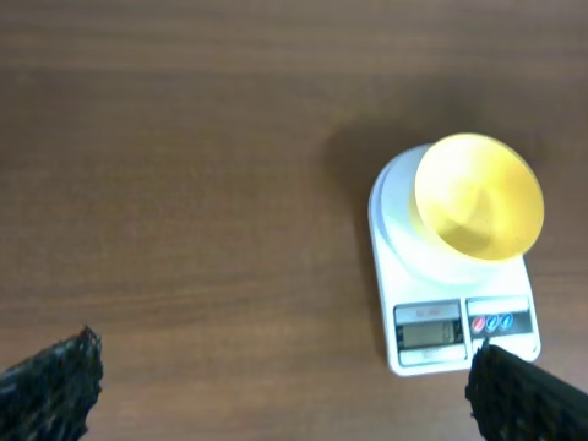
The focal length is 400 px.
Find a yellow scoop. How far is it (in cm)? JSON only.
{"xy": [478, 206], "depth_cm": 39.2}
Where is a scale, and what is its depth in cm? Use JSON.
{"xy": [456, 300], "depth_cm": 37.9}
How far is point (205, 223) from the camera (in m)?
0.394
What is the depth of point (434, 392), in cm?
37.2
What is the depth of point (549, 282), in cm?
42.4
